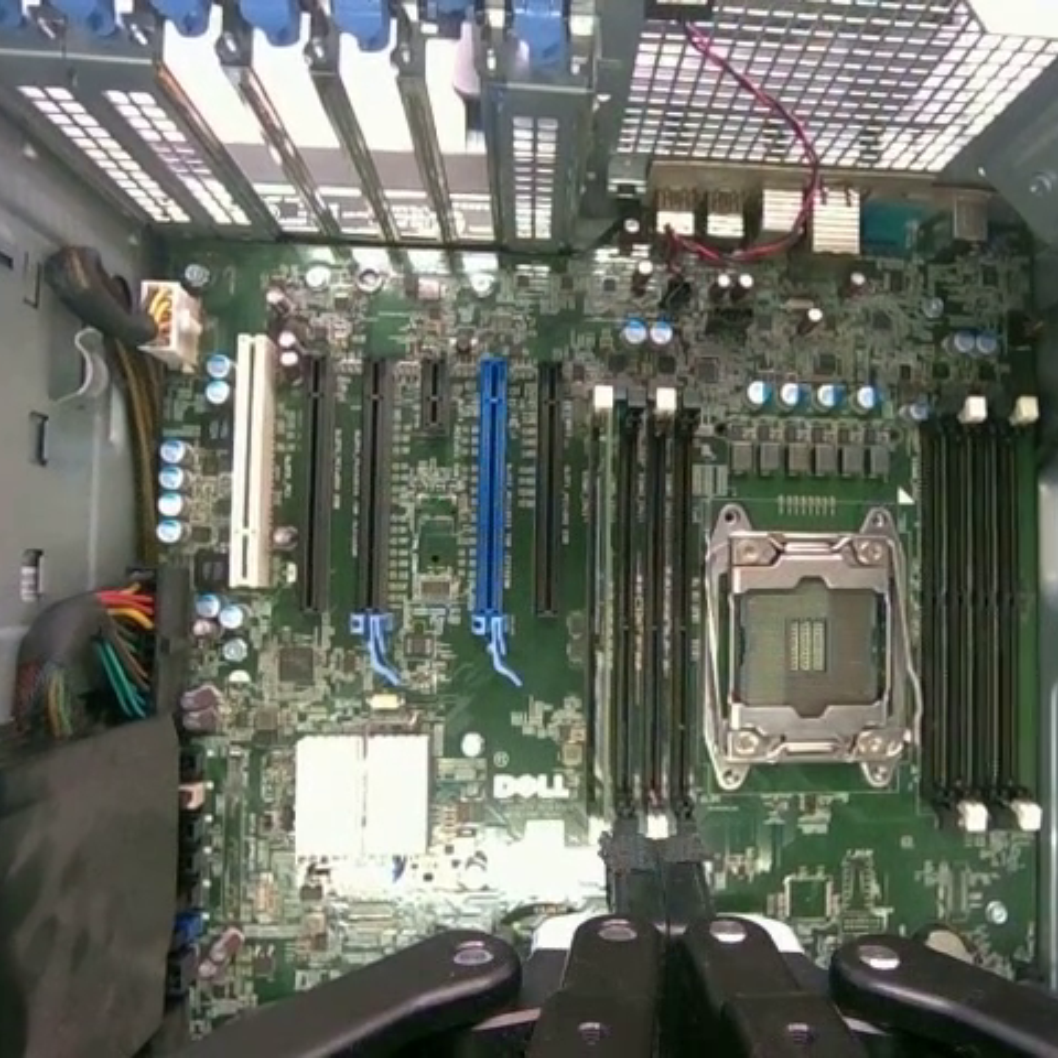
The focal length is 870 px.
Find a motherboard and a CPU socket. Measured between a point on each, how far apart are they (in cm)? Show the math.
Motherboard: at (565, 549), depth ≈ 31.4 cm
CPU socket: at (812, 682), depth ≈ 31.8 cm
Gap across the image ≈ 10.2 cm
Depth gap = 31.8 − 31.4 = 0.4 cm
Distance = √(gap across the image² + depth gap²) = √(10.2² + 0.4²) = 10.2 cm
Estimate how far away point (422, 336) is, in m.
0.31
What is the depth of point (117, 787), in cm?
23.7
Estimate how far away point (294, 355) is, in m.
0.30
